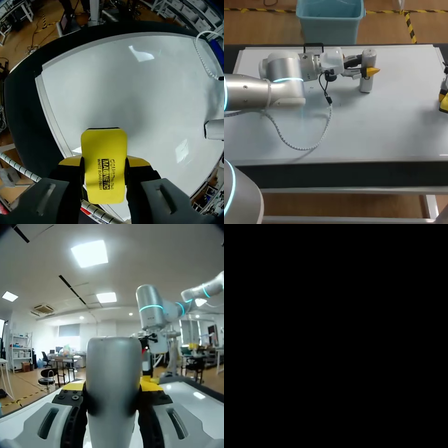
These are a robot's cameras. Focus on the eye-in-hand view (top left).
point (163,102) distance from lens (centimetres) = 17.6
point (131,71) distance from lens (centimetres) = 17.3
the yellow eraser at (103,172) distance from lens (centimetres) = 8.9
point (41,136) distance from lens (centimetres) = 14.5
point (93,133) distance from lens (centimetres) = 9.4
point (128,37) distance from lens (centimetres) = 18.0
